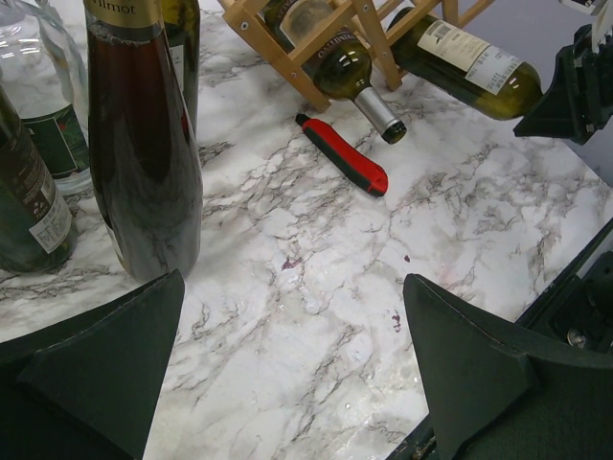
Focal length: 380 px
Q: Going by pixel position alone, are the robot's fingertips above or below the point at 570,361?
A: above
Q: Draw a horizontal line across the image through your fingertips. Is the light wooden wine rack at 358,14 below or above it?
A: above
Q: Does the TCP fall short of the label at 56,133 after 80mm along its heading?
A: yes
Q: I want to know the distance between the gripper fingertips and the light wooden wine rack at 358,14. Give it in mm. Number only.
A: 374
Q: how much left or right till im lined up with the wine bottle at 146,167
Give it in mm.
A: left: 90
